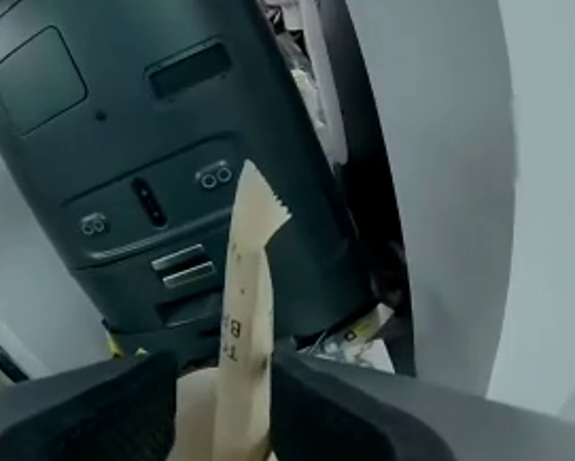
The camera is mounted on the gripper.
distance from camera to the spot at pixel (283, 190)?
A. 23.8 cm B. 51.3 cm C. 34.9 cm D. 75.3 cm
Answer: B.
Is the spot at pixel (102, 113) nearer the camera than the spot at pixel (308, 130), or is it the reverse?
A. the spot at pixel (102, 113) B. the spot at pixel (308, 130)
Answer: A.
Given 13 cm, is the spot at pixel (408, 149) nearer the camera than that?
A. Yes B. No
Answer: B.
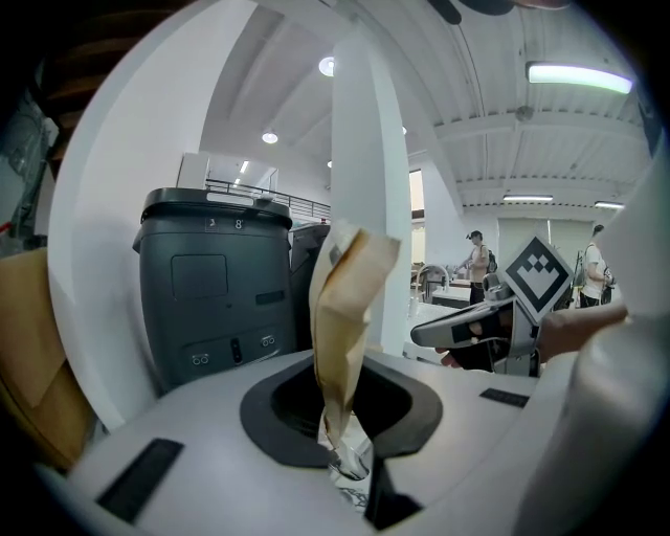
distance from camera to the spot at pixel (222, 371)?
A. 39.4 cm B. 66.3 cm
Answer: A.
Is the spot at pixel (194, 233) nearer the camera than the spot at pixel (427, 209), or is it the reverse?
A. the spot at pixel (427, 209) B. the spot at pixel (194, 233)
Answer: B.
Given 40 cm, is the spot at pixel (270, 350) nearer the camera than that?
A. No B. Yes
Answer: A.
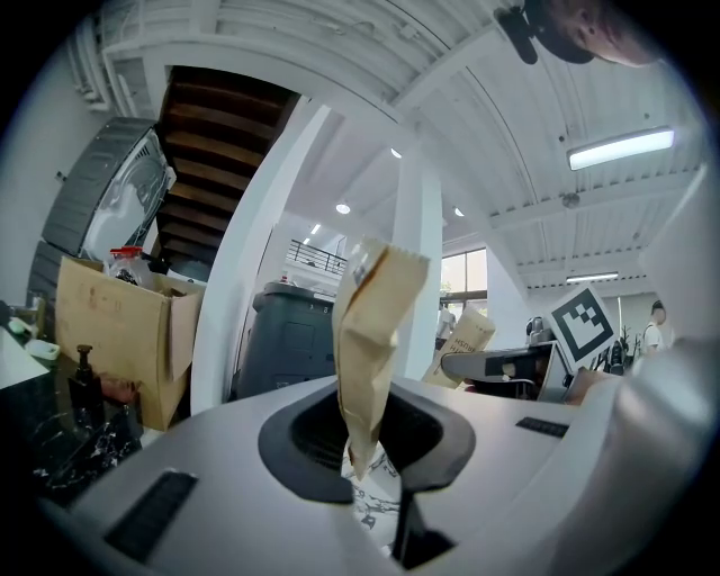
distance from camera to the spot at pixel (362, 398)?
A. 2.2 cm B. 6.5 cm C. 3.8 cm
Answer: B.
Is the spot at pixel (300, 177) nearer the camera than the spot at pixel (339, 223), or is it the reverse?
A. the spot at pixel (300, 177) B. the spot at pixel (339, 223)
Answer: A.
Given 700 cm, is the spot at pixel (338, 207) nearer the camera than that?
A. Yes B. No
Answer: A.
